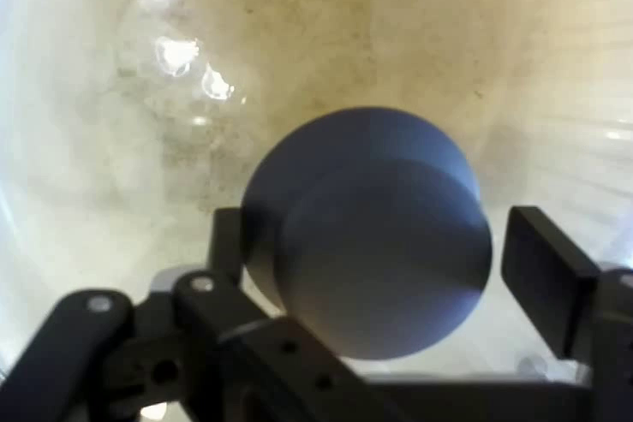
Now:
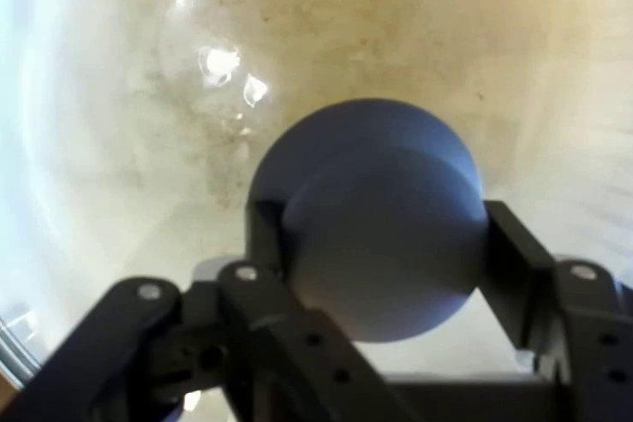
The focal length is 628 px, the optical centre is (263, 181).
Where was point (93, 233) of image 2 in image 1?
[33, 214]
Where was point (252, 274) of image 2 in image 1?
on the gripper
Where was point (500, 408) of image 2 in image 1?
on the gripper
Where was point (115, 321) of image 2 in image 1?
on the gripper
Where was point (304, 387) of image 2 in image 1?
on the gripper
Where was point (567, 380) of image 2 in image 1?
on the gripper
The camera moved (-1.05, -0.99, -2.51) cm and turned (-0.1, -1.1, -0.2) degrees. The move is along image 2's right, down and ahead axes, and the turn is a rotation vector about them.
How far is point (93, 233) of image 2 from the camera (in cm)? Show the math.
Match in image 1: (33, 214)
Lens distortion: small
Corrected for the turn = (33, 214) rotated by (0.1, 1.1, 0.2) degrees = (46, 212)
Parallax in x = 46 - 93 = -47 px
Pixels from centre = 46 - 263 = -217 px
Depth = (focal length * move right - pixels from centre * move ahead) / parallax = (628 * (-1.05) - (-217) * (-2.51)) / (-47) = (-659.4 - 544.67) / (-47) = -1204.07 / (-47) = 25.6 cm
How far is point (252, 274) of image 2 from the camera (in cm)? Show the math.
Match in image 1: it moves with the camera, so can't triangulate
Depth by eye: about 12.4 cm
